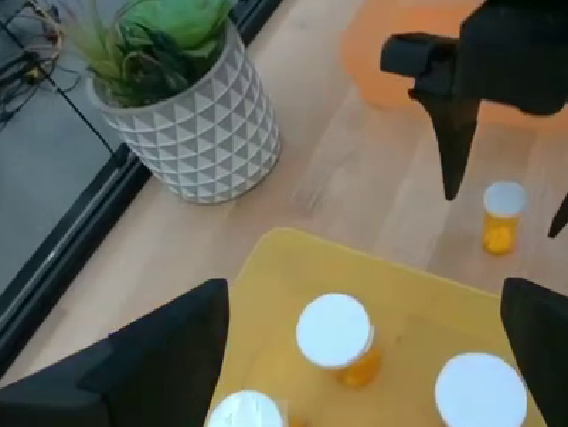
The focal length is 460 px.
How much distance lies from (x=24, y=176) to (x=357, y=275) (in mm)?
2249

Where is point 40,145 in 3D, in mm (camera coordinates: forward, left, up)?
(2299, 1156, 324)

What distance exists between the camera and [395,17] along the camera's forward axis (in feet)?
1.601

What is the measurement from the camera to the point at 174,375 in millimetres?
80

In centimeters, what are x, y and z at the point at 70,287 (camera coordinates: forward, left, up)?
(44.0, 19.6, -6.8)

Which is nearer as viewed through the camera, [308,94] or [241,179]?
[241,179]

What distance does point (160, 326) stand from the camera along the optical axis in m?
0.081

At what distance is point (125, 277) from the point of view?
427 millimetres

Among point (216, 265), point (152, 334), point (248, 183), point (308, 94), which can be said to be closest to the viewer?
point (152, 334)

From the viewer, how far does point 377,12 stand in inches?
17.86

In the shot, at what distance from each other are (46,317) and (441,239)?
0.353m

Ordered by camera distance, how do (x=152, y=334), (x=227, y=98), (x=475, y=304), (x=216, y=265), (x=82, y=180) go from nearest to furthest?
(x=152, y=334) → (x=475, y=304) → (x=227, y=98) → (x=216, y=265) → (x=82, y=180)

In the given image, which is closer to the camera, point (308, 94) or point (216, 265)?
point (216, 265)

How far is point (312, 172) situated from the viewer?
431 mm

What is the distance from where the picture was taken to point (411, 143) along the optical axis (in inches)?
16.26

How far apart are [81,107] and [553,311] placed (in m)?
2.531

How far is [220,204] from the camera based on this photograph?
44.2cm

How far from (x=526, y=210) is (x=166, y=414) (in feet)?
1.115

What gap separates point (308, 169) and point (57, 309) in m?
0.260

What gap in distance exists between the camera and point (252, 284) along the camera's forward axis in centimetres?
32.1

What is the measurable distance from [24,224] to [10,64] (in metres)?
1.227

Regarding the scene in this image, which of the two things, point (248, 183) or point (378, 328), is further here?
point (248, 183)

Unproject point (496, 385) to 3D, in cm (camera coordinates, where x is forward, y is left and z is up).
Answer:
(22.1, -10.8, -8.7)
